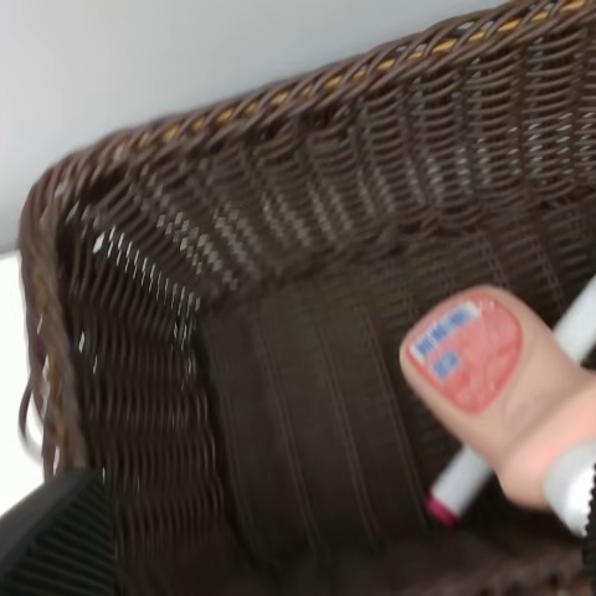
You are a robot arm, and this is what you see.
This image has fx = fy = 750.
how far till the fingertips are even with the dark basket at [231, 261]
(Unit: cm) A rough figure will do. About 21 centimeters along the axis.
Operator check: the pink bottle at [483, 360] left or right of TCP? The answer is right.
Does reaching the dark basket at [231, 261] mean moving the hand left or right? Left, as far as I can tell.
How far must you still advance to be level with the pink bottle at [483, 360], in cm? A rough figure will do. Around 14 centimeters to go.
